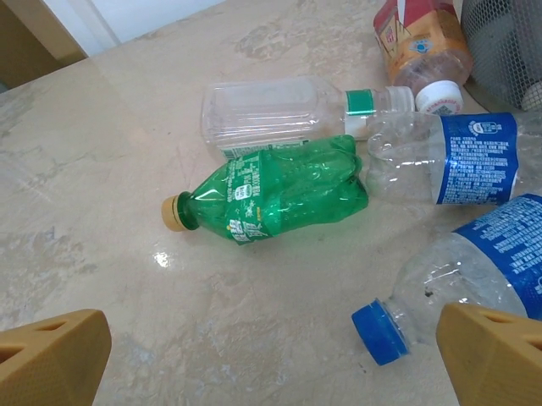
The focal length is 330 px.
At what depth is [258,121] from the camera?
25.1cm

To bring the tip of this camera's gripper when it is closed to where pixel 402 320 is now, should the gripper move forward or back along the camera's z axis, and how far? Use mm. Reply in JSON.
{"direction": "forward", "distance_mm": 73}

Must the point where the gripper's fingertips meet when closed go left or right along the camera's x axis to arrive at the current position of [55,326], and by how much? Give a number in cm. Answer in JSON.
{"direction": "left", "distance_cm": 5.4}

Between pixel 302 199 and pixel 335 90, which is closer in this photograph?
pixel 302 199

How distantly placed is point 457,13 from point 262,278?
333 millimetres

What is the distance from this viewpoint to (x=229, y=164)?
0.260 metres

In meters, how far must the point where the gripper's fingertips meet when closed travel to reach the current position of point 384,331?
0.097

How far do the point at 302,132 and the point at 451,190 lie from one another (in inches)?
4.28

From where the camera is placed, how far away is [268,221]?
0.737 ft

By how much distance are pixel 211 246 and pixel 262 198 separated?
0.069 meters

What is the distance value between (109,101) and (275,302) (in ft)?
1.206

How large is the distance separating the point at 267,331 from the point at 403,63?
8.77 inches

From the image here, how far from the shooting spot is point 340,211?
0.221 metres

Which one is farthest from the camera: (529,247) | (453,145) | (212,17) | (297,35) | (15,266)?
(212,17)

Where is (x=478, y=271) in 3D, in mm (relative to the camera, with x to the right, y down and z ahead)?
(99, 33, 153)

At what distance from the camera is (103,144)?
1.282ft

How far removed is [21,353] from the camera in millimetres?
69

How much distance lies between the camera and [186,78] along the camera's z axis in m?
0.417

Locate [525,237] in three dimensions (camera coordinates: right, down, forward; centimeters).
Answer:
(12.0, 1.7, 15.2)

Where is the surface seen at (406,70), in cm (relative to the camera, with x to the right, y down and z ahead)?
(10.8, -10.1, 25.3)

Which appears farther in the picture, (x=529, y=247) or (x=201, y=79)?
(x=201, y=79)

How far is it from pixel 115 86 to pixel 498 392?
511 millimetres

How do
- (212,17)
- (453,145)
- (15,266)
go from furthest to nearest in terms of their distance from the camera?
(212,17) > (15,266) > (453,145)

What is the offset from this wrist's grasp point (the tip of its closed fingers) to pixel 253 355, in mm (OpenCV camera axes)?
(-10, 66, 120)

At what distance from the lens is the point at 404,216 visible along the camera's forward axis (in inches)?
9.29

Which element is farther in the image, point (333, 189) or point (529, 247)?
point (333, 189)

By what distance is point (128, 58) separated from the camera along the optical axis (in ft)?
1.620
